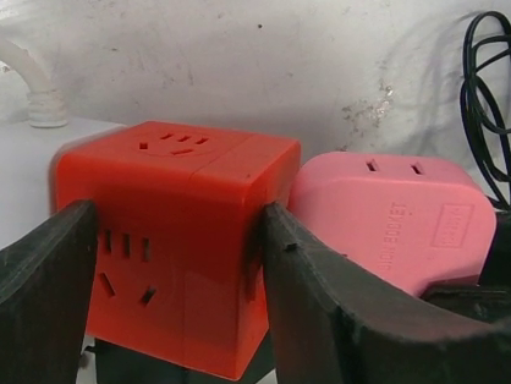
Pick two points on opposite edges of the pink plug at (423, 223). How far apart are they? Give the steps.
Real size ≈ 5.6 cm
Edges: (310, 159), (485, 259)
Apparent size = √((485 − 310)² + (259 − 159)²) = 202 px
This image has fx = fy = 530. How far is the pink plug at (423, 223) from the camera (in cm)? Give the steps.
Distance = focal length × real size ÷ apparent size = 530 × 5.6 ÷ 202 = 14.7 cm
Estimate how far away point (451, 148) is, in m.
0.26
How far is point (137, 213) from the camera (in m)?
0.14
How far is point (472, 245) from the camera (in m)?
0.14
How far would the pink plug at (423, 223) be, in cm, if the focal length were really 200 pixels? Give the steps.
Distance = focal length × real size ÷ apparent size = 200 × 5.6 ÷ 202 = 5.5 cm
